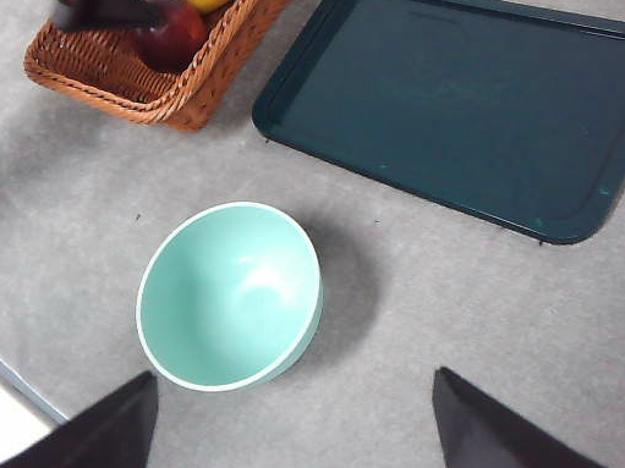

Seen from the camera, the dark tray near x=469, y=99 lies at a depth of 39.3cm.
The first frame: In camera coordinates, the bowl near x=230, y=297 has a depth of 37.7cm.
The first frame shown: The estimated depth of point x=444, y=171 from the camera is 37.5cm.
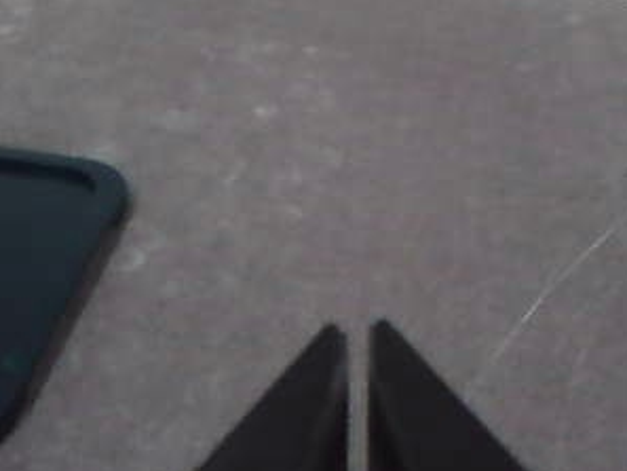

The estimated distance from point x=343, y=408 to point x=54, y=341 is 23.1cm.
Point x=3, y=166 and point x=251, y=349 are 14.2cm apart.
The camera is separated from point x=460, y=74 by 53.7cm.
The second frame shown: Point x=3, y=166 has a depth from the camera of 39.7cm.
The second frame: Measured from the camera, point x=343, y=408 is 10.9cm away.
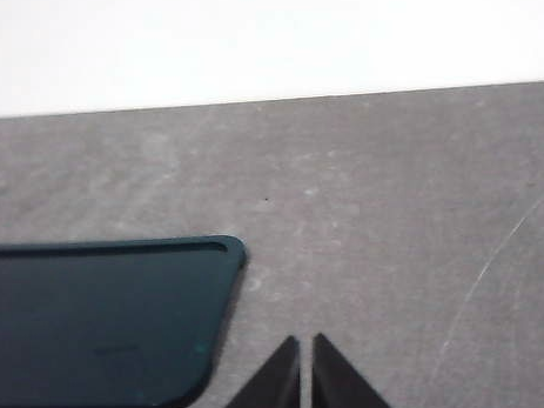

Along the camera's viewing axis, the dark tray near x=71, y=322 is 34.6cm out.
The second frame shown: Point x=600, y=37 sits 61.8cm from the camera.
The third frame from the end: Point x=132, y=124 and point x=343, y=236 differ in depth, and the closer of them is point x=343, y=236.
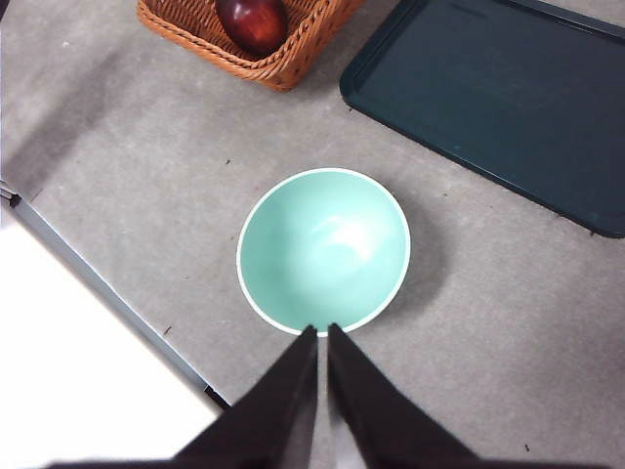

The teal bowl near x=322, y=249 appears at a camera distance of 34.7cm.
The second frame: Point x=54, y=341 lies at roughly 32.3cm from the camera.
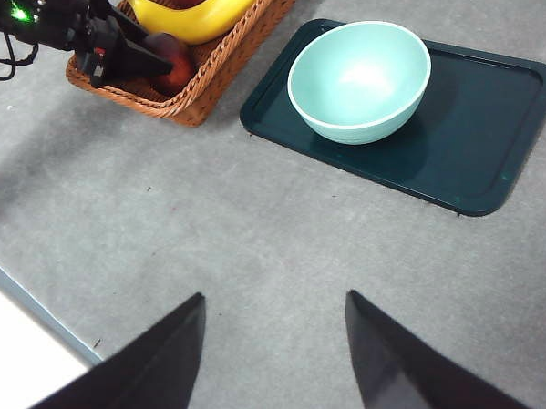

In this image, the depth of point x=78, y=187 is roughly 46.6cm.
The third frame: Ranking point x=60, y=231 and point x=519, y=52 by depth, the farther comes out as point x=519, y=52.
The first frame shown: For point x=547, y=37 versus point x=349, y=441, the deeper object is point x=547, y=37.
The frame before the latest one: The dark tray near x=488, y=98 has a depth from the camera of 36.1cm.
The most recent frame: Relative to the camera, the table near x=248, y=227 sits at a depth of 38.0cm.
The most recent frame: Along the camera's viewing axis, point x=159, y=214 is 41.5cm out.
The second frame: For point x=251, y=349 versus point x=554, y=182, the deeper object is point x=554, y=182.
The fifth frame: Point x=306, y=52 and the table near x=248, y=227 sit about 17.0cm from each other.
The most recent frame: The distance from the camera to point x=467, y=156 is 34.9cm.
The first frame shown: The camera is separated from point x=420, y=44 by 42.8cm.
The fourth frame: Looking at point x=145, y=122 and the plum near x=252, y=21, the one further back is point x=145, y=122.
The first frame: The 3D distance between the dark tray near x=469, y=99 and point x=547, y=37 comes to 6.8cm.
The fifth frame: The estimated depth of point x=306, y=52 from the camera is 38.0cm.
